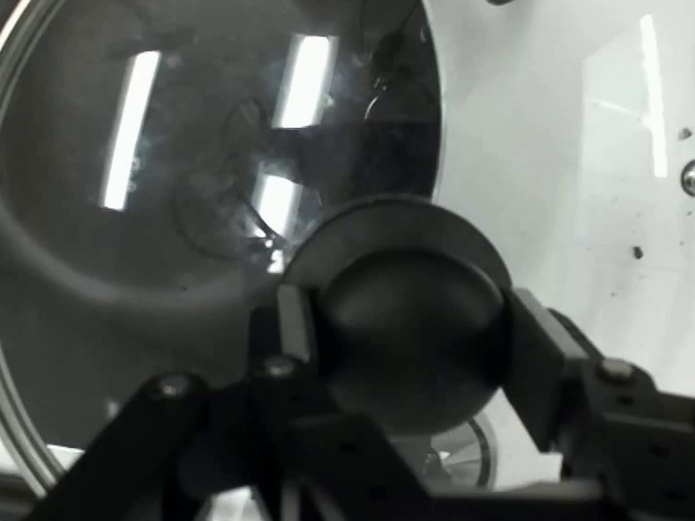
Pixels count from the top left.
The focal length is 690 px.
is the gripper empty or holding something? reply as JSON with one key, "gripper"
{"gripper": "holding something"}
Estimate the camera's range to the lid near (618,94).
Around 335 millimeters.
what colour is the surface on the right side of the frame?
white or light grey
Distance between the lid near (618,94) and point (504,125) please
Around 54 millimeters.
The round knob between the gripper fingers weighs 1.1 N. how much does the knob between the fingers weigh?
The knob weighs 1.1 N.
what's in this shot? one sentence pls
A gripper has its fingers around a round black knob, with a big dark, shiny round lid with a metal rim beside a pale glossy surface.
